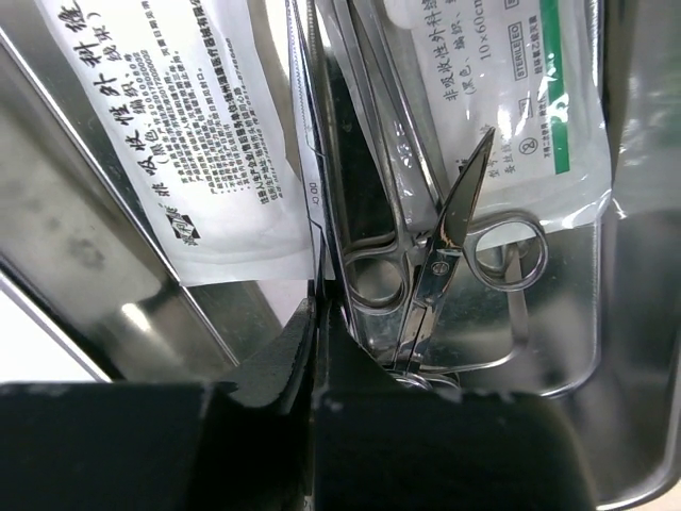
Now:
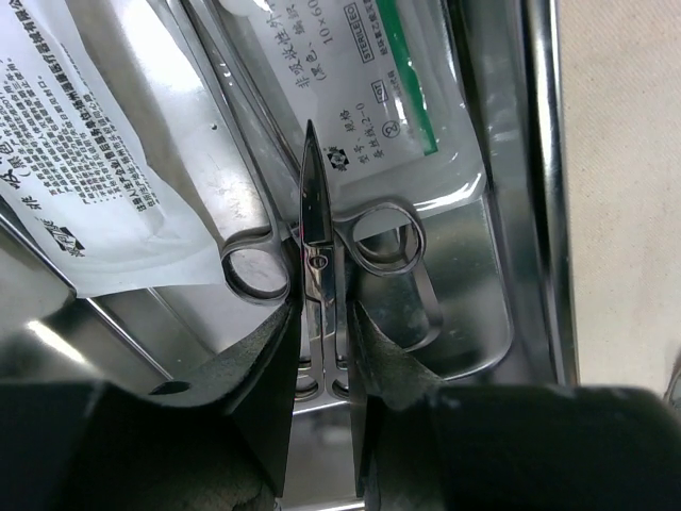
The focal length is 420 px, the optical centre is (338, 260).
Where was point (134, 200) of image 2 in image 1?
[259, 193]
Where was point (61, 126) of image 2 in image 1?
[207, 117]
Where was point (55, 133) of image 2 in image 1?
[201, 123]
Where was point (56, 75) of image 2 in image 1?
[216, 68]
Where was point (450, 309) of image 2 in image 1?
[539, 328]
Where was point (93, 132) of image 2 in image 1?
[236, 124]
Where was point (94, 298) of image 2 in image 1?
[191, 287]
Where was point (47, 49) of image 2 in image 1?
[213, 43]
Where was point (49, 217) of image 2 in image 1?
[174, 205]
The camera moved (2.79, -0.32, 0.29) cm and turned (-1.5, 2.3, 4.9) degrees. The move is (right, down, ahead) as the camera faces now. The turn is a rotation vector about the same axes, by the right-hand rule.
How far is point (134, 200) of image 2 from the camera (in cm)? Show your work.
In image 1: (259, 193)
Lens distortion: small
With the camera's turn undone = (259, 193) rotated by (1.5, -2.3, -4.9) degrees = (235, 189)
Parallax in x = 235 - 134 = 101 px
Pixels from centre = 235 - 338 = -103 px
Depth = (focal length × move right - pixels from centre × move ahead) / parallax = (420 × 2.79 - (-103) × 0.29) / 101 = (1171.8 - (-29.87)) / 101 = 1201.67 / 101 = 11.9 cm
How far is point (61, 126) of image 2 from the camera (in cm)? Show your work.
In image 1: (207, 117)
Lens distortion: small
With the camera's turn undone = (207, 117) rotated by (1.5, -2.3, -4.9) degrees = (174, 115)
Parallax in x = 174 - 61 = 113 px
Pixels from centre = 174 - 338 = -164 px
Depth = (focal length × move right - pixels from centre × move ahead) / parallax = (420 × 2.79 - (-164) × 0.29) / 113 = (1171.8 - (-47.56)) / 113 = 1219.36 / 113 = 10.8 cm
